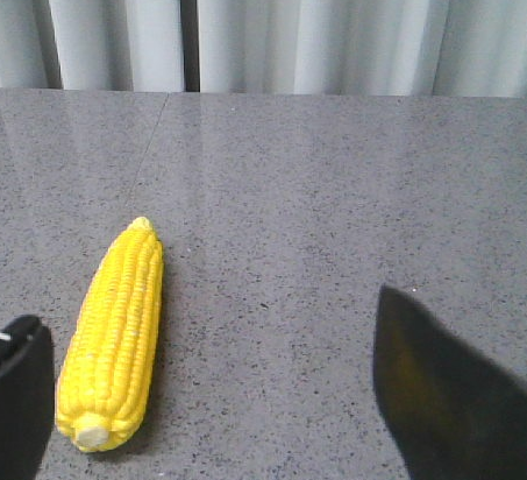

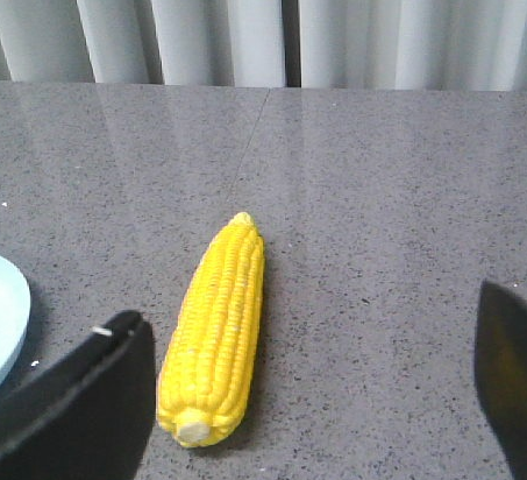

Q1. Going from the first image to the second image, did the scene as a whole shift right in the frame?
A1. Yes

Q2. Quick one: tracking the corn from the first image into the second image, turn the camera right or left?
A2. Right

